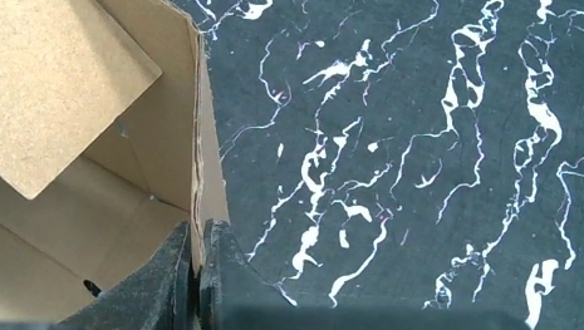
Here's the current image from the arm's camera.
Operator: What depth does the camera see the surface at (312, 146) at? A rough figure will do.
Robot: Estimated at 35 centimetres.
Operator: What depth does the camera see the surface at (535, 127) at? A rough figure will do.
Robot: Estimated at 38 centimetres.
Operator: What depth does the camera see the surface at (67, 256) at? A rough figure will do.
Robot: Estimated at 29 centimetres.
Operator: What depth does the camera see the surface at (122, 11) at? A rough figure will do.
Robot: Estimated at 15 centimetres.
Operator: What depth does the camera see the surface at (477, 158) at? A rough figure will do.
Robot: Estimated at 36 centimetres.
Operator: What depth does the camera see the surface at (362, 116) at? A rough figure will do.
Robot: Estimated at 37 centimetres.
